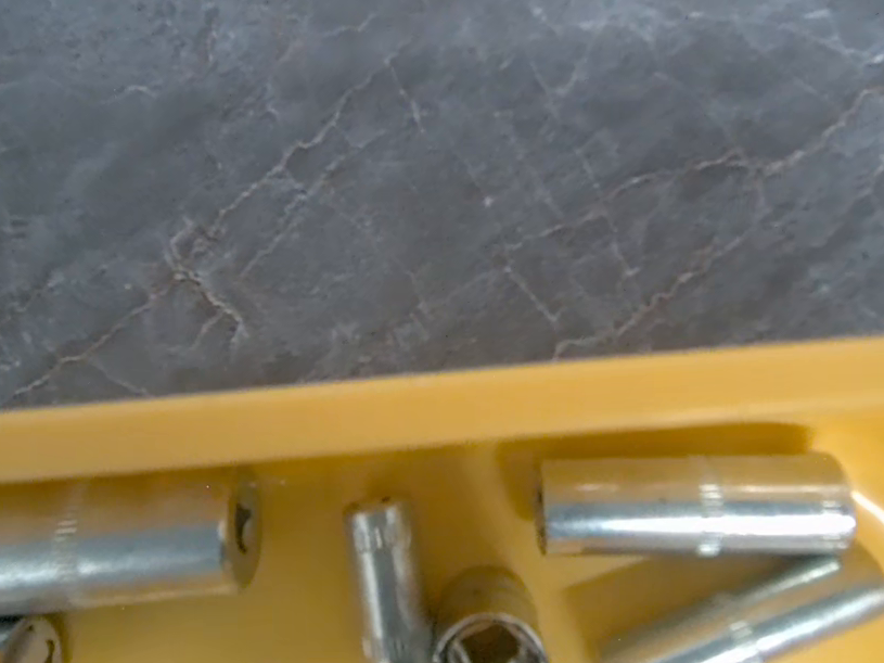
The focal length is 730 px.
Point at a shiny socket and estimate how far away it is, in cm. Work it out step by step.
Position in the image: (658, 504)
Endpoints: (539, 510), (855, 502)
Apparent size = √((855 − 539)² + (510 − 502)²) = 316 px
Real size ≈ 4.9 cm
Depth = focal length × real size ÷ apparent size = 730 × 4.9 ÷ 316 = 11.3 cm
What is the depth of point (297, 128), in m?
0.133
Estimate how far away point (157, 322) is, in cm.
13.2
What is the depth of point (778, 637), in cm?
11.3
